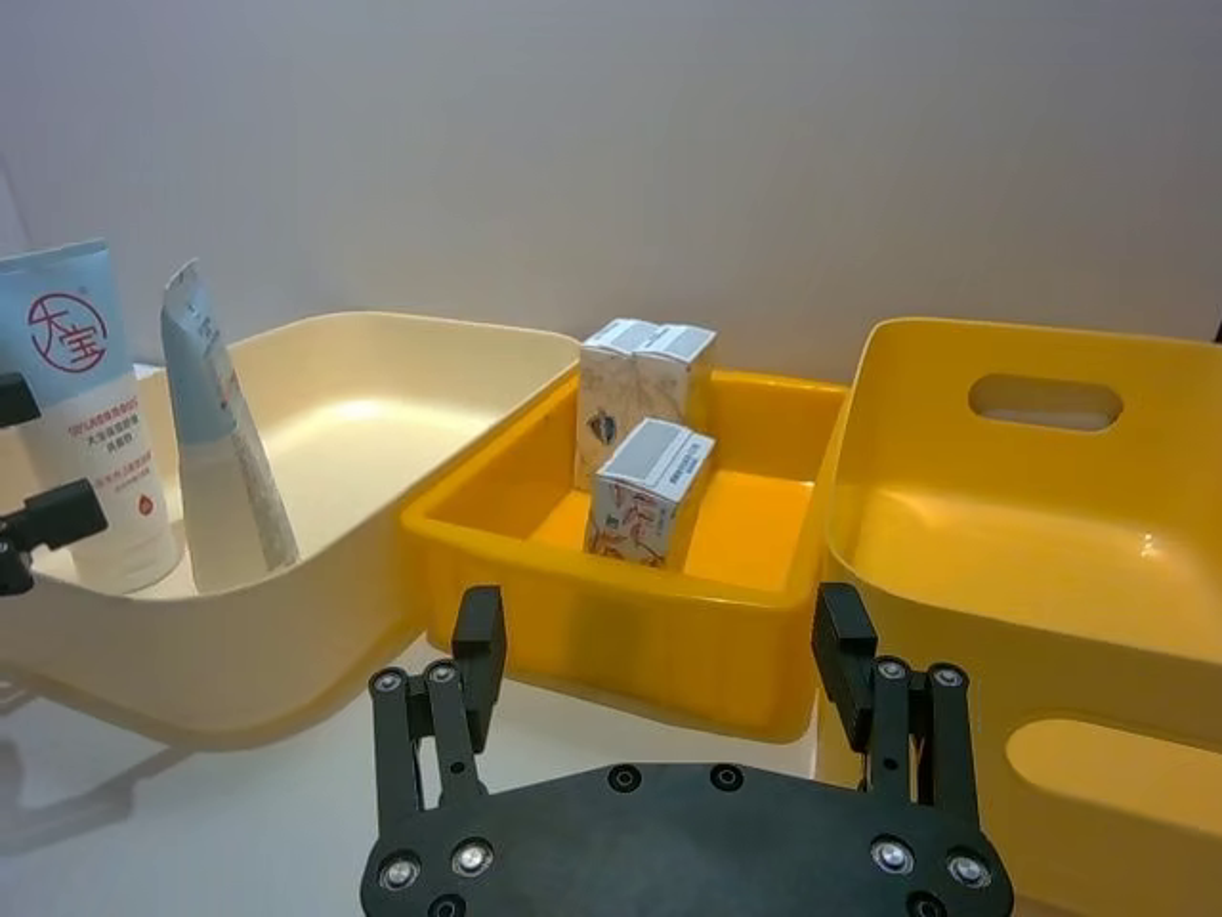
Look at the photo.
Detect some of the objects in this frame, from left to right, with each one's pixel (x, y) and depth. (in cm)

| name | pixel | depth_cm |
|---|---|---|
| blue white tube | [62, 331] | 35.1 |
| blue white tube | [235, 518] | 32.9 |
| small white box | [608, 402] | 45.2 |
| small white box | [646, 499] | 28.8 |
| small white box | [674, 365] | 42.2 |
| yellow plastic basket | [722, 640] | 28.8 |
| yellow plastic basket | [1037, 512] | 45.4 |

